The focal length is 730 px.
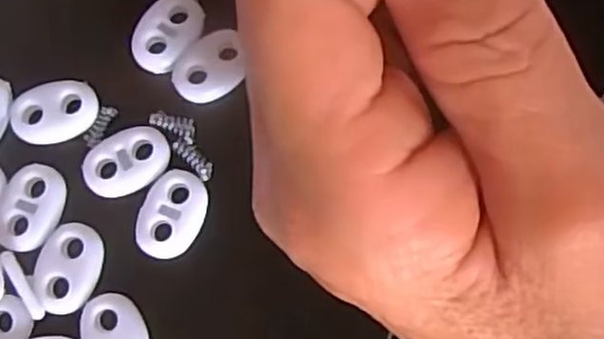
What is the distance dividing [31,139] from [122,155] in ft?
0.082

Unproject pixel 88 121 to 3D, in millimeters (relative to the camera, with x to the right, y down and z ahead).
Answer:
(-56, -13, 190)

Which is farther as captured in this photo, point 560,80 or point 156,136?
point 156,136

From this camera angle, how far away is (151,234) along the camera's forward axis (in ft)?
0.601

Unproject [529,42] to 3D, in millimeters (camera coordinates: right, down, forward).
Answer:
(35, -19, 112)

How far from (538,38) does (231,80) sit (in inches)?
3.77

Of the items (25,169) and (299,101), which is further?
(25,169)

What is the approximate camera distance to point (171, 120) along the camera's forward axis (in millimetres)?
191

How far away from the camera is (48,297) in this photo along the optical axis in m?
0.178

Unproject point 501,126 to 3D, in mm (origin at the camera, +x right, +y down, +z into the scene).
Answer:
(30, -7, 113)

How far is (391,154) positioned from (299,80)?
18 millimetres

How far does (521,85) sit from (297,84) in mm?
34

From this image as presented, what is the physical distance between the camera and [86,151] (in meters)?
0.189

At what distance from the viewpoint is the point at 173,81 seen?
0.629 feet

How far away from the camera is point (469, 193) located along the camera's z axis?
0.118 metres

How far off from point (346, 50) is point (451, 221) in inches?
1.25

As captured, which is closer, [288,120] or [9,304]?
[288,120]

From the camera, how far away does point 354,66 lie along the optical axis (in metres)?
0.116

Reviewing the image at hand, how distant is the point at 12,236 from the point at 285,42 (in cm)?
10.4

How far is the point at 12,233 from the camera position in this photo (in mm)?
182

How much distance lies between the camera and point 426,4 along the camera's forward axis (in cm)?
11.9
